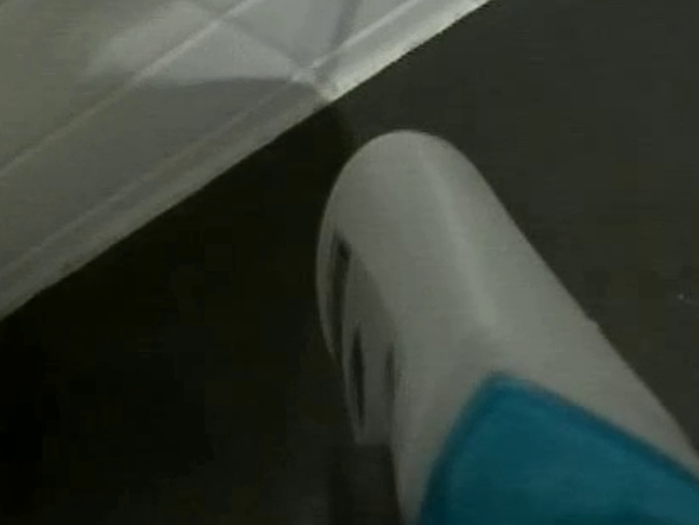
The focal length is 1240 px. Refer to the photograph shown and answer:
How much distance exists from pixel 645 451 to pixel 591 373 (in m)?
0.022

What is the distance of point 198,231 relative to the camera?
469 millimetres

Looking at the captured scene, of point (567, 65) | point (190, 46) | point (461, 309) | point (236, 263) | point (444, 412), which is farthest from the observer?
point (236, 263)

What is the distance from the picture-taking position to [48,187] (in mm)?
388

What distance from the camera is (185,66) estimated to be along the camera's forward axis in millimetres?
358

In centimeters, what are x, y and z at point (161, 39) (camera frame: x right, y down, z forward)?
(-5.0, -5.8, 33.3)

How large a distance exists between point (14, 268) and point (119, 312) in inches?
1.91

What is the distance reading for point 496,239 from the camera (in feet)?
0.716

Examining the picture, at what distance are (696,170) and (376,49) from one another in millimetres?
114

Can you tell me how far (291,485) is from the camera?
452 mm

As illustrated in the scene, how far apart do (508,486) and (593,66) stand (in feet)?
1.017

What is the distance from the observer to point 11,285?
461 millimetres

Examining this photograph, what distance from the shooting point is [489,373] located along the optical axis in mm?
165

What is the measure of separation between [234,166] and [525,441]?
331 mm

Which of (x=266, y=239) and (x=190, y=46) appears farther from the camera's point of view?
(x=266, y=239)

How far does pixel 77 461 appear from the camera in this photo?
1.562 ft

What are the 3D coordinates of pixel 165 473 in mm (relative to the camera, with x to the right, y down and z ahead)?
(-70, 80, 466)

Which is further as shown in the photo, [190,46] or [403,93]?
[403,93]

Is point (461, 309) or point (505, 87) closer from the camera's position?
point (461, 309)

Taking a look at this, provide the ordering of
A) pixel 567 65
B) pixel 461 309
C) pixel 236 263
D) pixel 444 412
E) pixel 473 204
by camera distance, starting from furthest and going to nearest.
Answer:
pixel 236 263
pixel 567 65
pixel 473 204
pixel 461 309
pixel 444 412

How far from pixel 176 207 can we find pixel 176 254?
1.8 cm

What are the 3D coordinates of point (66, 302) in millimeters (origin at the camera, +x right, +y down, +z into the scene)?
(-110, 16, 482)

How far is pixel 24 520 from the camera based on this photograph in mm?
480
